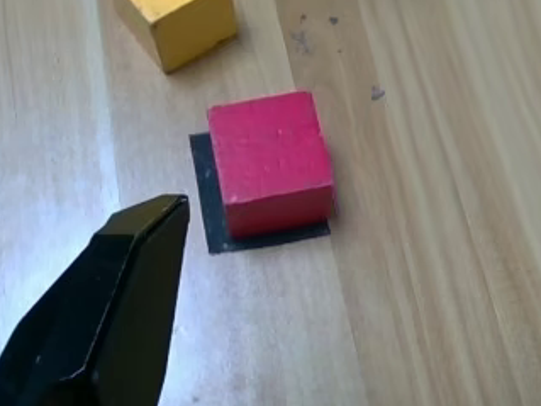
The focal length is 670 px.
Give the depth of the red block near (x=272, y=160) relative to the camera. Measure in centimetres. 25 cm.
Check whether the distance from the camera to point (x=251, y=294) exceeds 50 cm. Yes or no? no
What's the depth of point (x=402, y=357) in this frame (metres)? Roughly 0.26 m.
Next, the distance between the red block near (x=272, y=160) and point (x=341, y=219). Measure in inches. approx 2 in
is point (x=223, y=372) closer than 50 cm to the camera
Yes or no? yes
